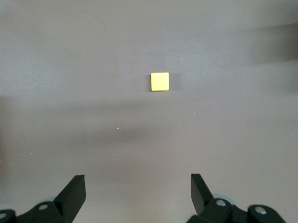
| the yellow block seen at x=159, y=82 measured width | 5 centimeters |
